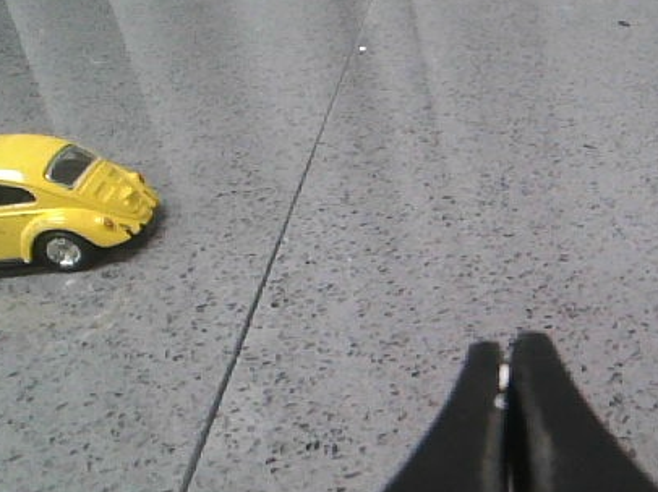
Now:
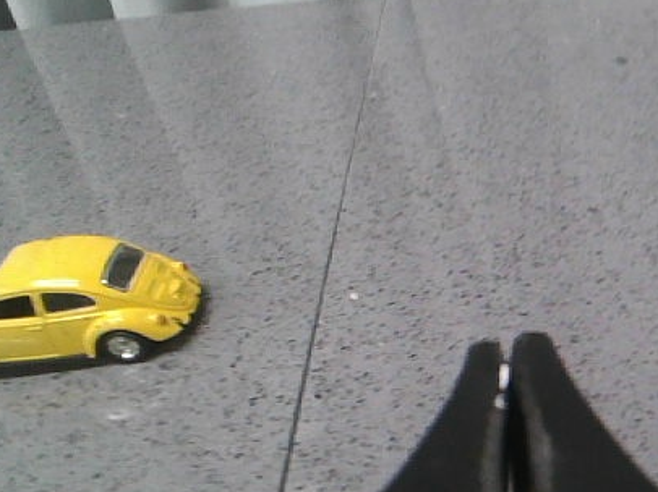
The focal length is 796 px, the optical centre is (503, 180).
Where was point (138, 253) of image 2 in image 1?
[89, 156]
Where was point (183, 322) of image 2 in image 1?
[133, 231]
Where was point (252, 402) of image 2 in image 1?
[199, 308]
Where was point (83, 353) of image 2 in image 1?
[18, 257]
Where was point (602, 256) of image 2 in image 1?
[596, 186]
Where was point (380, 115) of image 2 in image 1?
[367, 65]
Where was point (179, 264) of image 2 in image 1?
[134, 175]
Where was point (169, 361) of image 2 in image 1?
[113, 271]
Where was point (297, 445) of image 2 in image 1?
[245, 350]
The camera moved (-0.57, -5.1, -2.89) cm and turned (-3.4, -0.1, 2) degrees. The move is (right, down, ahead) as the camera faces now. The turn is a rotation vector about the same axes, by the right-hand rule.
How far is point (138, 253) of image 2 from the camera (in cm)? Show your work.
In image 1: (89, 156)
Lens distortion: small
Without the rotation = (89, 156) rotated by (3.4, 0.1, -2) degrees = (88, 123)
Shift in y = 123 - 253 = -130 px
Pixels from centre = 123 - 180 = -57 px
Depth = (focal length * move down - pixels from centre * move ahead) / shift = (796 * (-5.1) - (-57) * (-2.89)) / (-130) = (-4059.6 - 164.73) / (-130) = -4224.33 / (-130) = 32.5 cm
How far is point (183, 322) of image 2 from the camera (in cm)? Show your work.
In image 1: (133, 231)
Lens distortion: small
Without the rotation = (133, 231) rotated by (3.4, 0.1, -2) degrees = (137, 196)
Shift in y = 196 - 322 = -126 px
Pixels from centre = 196 - 180 = 16 px
Depth = (focal length * move down - pixels from centre * move ahead) / shift = (796 * (-5.1) - 16 * (-2.89)) / (-126) = (-4059.6 - (-46.24)) / (-126) = -4013.36 / (-126) = 31.9 cm
